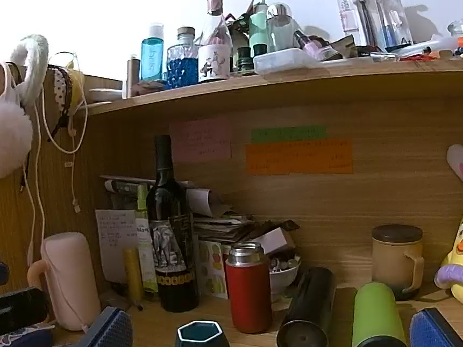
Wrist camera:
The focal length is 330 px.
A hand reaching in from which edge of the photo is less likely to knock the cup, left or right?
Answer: Right.
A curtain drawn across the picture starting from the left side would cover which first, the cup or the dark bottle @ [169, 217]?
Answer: The cup.
